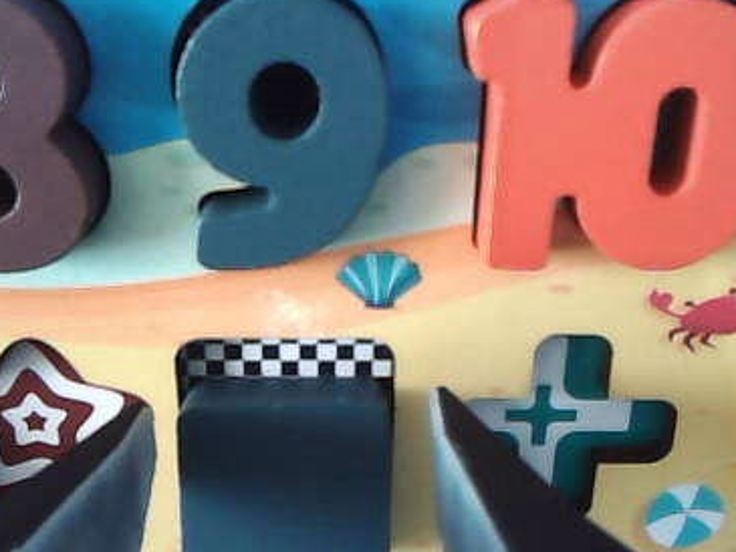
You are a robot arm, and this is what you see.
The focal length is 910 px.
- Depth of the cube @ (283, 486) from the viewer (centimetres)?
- About 13.9 centimetres.
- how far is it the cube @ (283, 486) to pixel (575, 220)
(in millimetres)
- About 59 millimetres, straight-line.
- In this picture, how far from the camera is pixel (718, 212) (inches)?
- It's roughly 5.0 inches from the lens.
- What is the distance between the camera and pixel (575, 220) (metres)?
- I'd say 0.132 metres.
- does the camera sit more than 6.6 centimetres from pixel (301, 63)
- Yes
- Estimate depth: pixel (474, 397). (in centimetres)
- About 14.7 centimetres from the camera.
